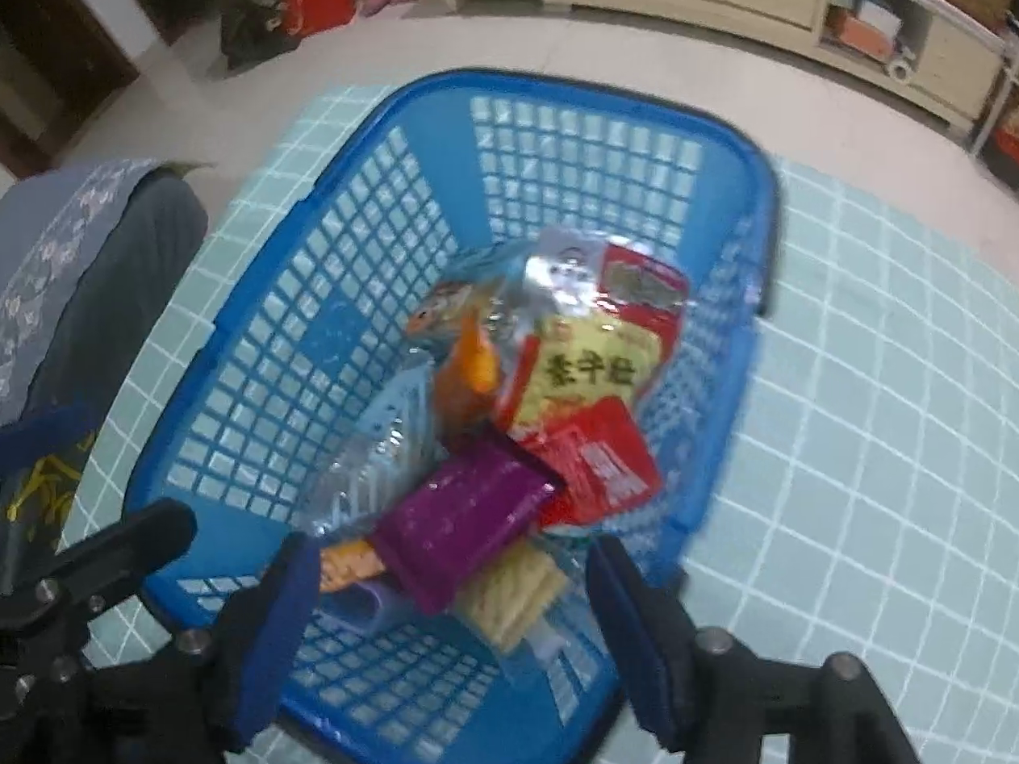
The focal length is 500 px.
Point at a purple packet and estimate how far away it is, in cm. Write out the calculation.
Location: (459, 519)
Opposite edges: (398, 578), (528, 452)
Size in pixels = √((528 − 398)² + (578 − 452)²) = 181 px
Actual size ≈ 7.0 cm
Depth = focal length × actual size ÷ size in pixels = 500 × 7.0 ÷ 181 = 19.3 cm
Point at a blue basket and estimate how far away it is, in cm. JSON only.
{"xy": [469, 159], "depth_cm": 23.3}
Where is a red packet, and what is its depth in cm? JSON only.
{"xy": [594, 446], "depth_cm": 19.1}
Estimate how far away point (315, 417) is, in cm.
23.4
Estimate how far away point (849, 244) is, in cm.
24.9
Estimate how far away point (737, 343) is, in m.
0.126
